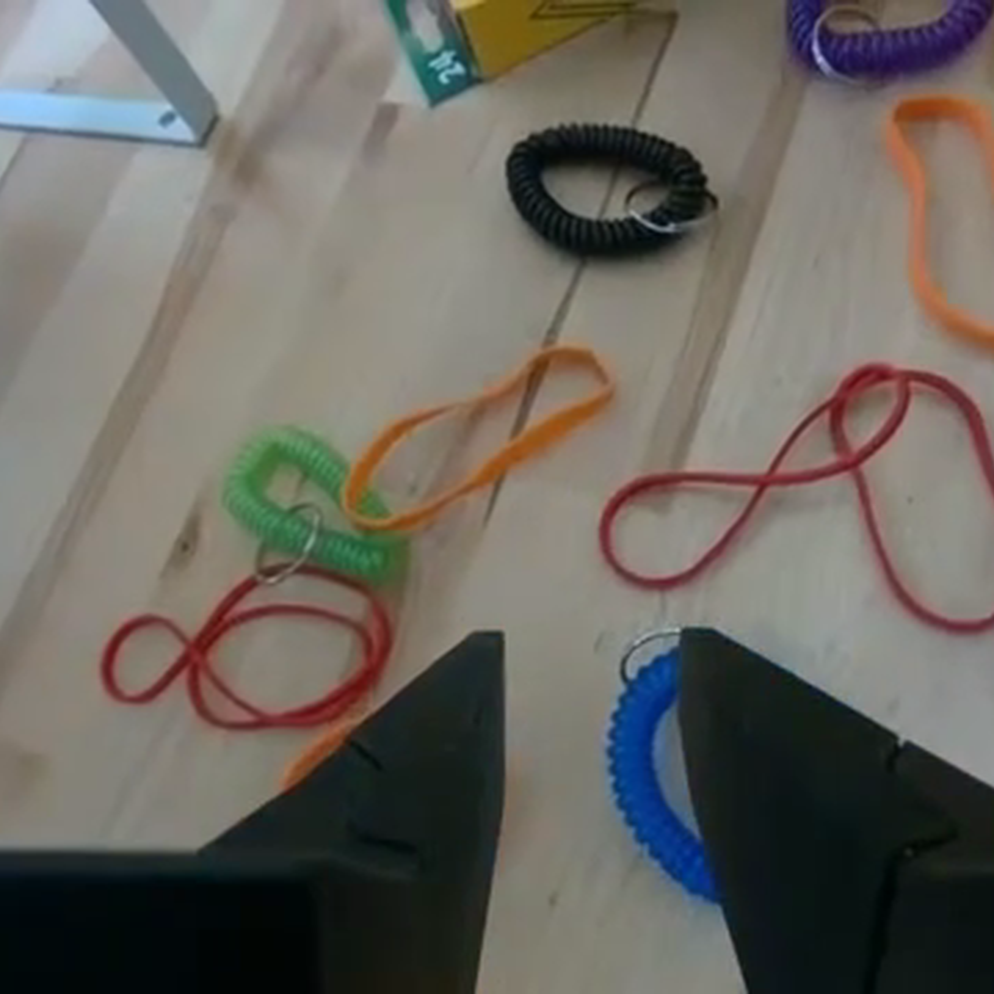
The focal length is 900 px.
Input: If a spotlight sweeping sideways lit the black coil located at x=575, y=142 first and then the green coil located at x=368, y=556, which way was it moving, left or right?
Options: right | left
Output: left
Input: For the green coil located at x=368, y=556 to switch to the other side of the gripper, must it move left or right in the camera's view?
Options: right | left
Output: right
